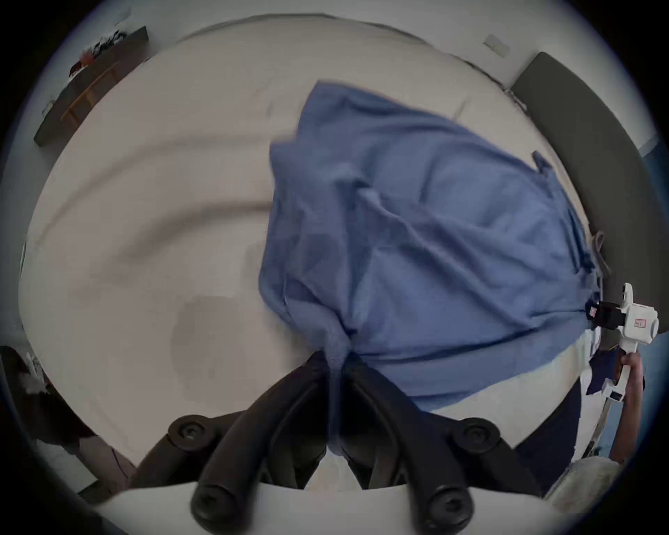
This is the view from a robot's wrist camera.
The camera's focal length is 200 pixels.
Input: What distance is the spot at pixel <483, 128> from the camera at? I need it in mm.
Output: 226
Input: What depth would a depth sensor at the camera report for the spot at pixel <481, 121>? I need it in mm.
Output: 231
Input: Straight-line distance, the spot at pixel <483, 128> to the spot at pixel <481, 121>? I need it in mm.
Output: 27
